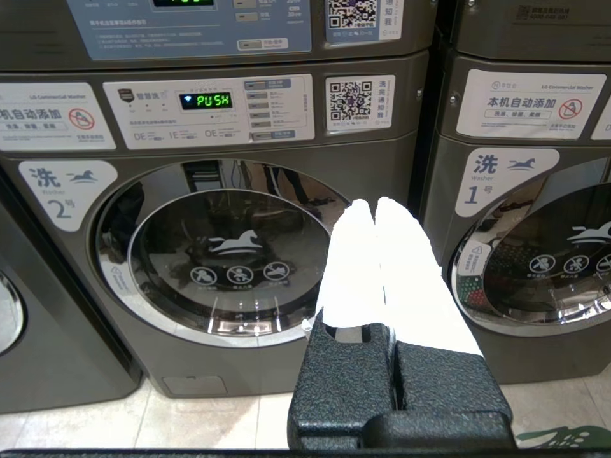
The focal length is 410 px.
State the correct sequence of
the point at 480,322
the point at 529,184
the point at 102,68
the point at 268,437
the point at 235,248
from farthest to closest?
the point at 268,437
the point at 480,322
the point at 235,248
the point at 529,184
the point at 102,68

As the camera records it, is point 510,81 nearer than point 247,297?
Yes

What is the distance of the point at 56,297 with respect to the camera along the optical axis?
3.096ft

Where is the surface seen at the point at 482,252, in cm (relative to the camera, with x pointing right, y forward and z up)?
(35.6, 81.0, -4.7)

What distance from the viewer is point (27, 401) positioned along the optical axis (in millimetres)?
1227

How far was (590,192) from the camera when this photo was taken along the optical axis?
27.91 inches

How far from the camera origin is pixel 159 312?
3.090ft

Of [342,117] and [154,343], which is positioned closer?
[342,117]

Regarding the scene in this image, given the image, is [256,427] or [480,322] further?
[256,427]

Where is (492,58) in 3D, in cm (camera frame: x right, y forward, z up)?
(25.5, 54.8, 23.3)

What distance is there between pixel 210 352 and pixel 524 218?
0.794 m

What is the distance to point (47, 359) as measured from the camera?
108.9 centimetres

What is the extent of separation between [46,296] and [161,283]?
10.06 inches

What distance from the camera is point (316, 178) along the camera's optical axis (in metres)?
0.707

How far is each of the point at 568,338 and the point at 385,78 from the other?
89.1 cm

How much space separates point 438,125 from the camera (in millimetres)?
665

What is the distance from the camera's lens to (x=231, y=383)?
1.192m

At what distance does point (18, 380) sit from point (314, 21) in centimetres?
118.1

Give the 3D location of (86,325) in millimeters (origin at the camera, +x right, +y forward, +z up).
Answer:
(-519, 1038, -231)

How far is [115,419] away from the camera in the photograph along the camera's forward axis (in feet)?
4.092

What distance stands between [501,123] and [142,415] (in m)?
1.223

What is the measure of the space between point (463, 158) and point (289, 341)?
0.622 metres

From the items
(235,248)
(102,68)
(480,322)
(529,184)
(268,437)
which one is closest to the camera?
(102,68)
